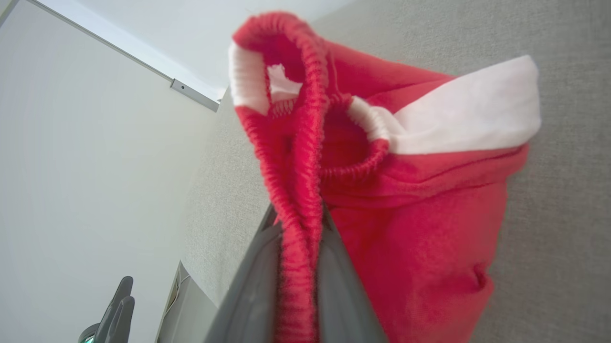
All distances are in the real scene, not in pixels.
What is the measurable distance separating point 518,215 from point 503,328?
5.3 centimetres

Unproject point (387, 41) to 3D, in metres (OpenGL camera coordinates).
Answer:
(0.069, 0.128, -0.199)

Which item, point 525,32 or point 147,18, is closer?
point 525,32

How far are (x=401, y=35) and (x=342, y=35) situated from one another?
0.077 m

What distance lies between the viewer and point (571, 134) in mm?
104

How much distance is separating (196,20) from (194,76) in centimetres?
26.0

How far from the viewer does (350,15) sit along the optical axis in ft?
0.834

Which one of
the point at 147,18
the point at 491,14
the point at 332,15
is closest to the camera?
the point at 491,14

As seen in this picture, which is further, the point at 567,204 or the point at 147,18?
the point at 147,18

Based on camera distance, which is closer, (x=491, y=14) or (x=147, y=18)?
(x=491, y=14)

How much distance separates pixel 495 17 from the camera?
0.145m

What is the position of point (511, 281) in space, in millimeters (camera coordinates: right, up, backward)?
(95, -43, -106)

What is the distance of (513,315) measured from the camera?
0.103 m

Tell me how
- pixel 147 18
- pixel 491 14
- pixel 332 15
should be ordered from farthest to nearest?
pixel 147 18
pixel 332 15
pixel 491 14

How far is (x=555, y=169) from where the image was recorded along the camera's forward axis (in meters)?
0.105

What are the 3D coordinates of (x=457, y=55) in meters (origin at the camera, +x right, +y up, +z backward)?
(0.100, 0.090, -0.153)

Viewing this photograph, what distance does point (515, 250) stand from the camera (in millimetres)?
108

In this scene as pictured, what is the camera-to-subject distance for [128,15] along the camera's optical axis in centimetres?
61.6

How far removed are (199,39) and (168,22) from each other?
0.274 feet

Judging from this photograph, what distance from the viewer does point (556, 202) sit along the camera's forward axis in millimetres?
102

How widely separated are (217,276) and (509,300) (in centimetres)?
26.6

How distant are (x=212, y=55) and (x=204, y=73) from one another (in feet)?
0.358

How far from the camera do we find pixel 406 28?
191 millimetres
